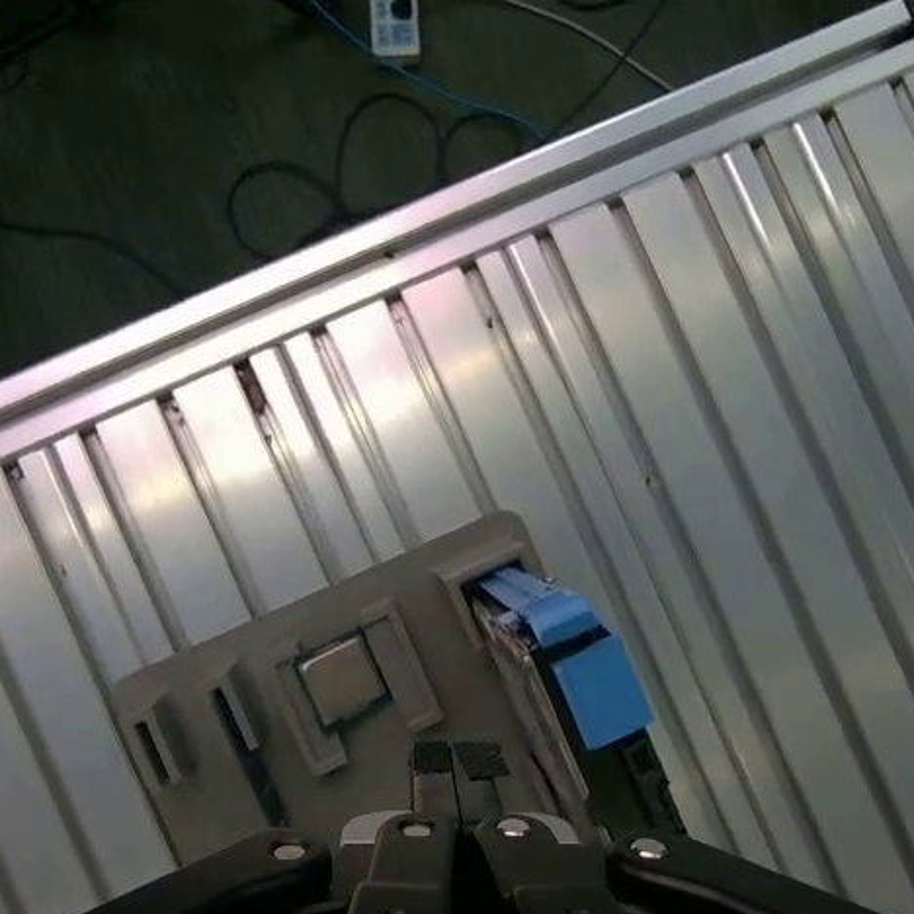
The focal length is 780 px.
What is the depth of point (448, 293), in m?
0.376
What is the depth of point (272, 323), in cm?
37.2
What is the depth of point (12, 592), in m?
0.364
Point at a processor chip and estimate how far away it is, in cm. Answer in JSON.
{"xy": [342, 680], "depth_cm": 35.1}
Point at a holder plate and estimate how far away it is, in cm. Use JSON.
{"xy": [231, 694], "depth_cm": 33.4}
